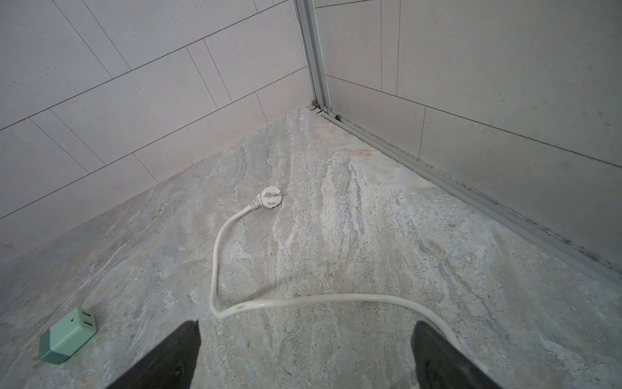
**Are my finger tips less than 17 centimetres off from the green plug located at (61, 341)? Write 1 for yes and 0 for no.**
0

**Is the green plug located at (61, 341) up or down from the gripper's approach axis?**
down

